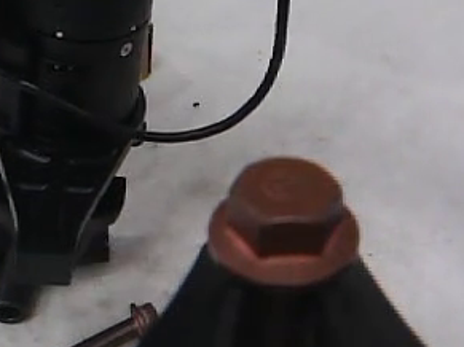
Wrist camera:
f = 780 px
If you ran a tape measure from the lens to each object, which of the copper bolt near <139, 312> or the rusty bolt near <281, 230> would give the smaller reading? The rusty bolt.
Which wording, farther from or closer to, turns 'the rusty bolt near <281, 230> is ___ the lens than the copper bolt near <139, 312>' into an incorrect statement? Farther from.
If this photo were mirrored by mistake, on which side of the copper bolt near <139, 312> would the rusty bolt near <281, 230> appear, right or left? Left.
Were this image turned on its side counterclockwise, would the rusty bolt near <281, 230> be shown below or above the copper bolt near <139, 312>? Above.
